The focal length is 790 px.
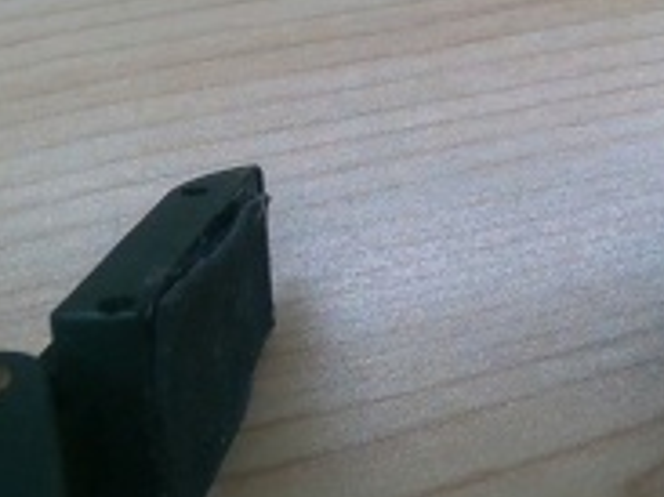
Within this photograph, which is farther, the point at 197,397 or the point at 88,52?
the point at 88,52

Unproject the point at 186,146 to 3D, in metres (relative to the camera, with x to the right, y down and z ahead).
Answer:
(-0.022, -0.016, 0.123)

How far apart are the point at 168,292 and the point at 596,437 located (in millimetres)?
58

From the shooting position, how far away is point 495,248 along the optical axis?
0.11 m

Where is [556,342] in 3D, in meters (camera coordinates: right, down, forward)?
(0.030, 0.013, 0.103)

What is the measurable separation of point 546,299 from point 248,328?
4.3cm

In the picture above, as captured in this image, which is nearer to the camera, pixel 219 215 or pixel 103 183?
pixel 219 215

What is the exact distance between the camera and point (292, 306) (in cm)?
11.0

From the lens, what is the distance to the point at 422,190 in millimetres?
115

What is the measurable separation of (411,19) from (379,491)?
0.242 feet

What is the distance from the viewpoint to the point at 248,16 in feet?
0.43

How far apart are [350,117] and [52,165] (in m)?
0.04

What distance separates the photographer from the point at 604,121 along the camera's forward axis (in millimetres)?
116

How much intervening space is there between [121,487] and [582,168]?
76mm

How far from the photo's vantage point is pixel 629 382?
10.0cm

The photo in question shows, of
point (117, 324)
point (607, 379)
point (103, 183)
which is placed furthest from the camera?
point (103, 183)

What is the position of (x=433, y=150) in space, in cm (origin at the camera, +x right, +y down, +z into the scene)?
(1.6, -1.5, 11.7)

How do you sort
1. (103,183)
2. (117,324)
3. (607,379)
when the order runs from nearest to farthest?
1. (117,324)
2. (607,379)
3. (103,183)

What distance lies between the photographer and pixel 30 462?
5.8 centimetres

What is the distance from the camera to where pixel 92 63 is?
0.431 ft

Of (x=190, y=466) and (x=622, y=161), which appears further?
(x=622, y=161)

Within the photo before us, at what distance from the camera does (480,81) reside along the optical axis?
0.12 m
